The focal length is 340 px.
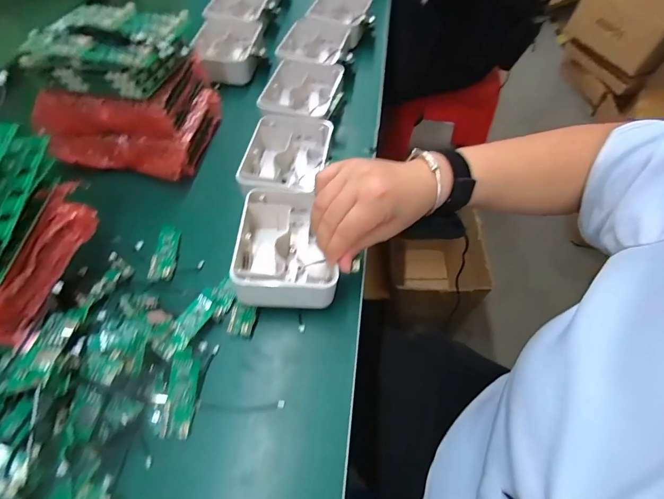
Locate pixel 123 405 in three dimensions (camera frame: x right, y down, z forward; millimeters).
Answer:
(-171, 128, 276)

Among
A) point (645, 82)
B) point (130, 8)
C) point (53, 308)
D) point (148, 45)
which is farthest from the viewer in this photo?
point (645, 82)

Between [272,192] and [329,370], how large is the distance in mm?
198

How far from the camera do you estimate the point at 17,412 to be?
0.253 m

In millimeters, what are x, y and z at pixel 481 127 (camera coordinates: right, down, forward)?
(654, -535, 1468)

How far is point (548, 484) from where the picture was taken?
0.744 ft

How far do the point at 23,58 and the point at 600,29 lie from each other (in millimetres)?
1819

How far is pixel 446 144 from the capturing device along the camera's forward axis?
1544mm

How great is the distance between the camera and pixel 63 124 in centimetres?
40.8

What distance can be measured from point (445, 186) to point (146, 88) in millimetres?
344

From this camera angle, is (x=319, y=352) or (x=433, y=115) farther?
(x=433, y=115)

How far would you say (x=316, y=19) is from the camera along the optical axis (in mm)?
571

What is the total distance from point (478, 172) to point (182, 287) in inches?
13.24

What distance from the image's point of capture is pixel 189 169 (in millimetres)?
435

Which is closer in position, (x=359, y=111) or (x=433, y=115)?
(x=359, y=111)

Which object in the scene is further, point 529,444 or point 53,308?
point 53,308

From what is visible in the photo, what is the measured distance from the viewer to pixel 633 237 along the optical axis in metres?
0.245

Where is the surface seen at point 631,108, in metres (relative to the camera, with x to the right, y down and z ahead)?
(1.284, -0.606, 1.437)

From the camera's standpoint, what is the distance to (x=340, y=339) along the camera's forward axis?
0.332 metres

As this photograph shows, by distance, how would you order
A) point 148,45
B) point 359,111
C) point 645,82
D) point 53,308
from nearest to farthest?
point 53,308
point 148,45
point 359,111
point 645,82

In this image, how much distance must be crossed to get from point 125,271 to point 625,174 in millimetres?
483

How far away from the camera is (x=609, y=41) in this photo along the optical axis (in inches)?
52.14
